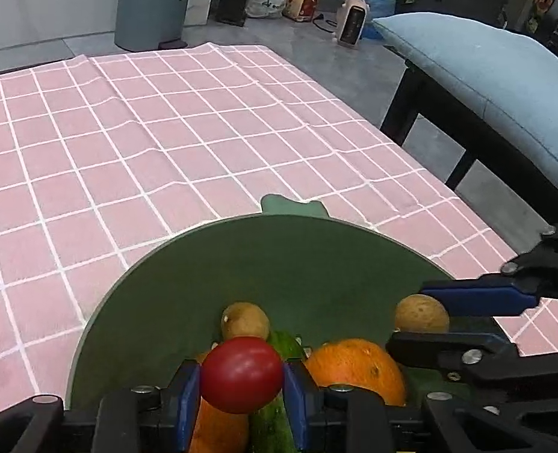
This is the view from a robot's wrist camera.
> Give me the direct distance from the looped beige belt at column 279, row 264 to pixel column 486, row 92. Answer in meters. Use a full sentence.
I don't see the looped beige belt anywhere in the frame.
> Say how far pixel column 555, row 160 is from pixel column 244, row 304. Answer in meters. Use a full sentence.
The vector from pixel column 555, row 160 to pixel column 244, row 304 has a length of 0.431 meters.
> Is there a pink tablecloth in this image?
yes
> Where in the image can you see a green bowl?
column 183, row 283
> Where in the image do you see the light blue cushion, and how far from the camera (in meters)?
column 514, row 101, 0.487 meters
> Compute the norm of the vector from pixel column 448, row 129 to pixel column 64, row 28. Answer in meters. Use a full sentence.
The real-world distance between pixel column 448, row 129 and pixel column 64, row 28 is approximately 1.388 meters.
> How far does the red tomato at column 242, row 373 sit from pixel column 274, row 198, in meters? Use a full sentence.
Taking depth into account, pixel column 274, row 198 and the red tomato at column 242, row 373 are 0.097 meters apart.
